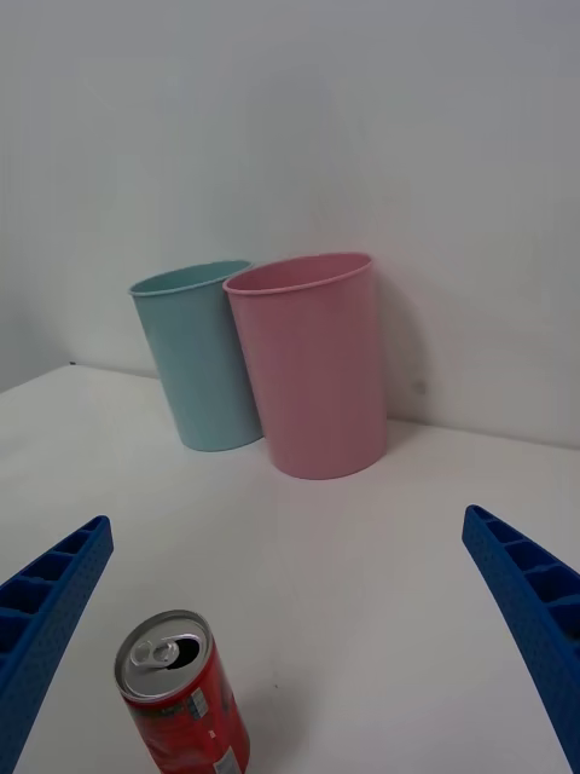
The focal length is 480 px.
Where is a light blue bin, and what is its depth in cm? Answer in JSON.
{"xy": [190, 329], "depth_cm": 55.8}
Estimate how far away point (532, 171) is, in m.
0.426
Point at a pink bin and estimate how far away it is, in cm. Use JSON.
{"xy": [311, 347], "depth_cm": 46.8}
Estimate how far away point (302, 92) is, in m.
0.519
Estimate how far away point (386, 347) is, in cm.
59.6
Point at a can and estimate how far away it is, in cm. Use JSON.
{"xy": [174, 679], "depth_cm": 23.5}
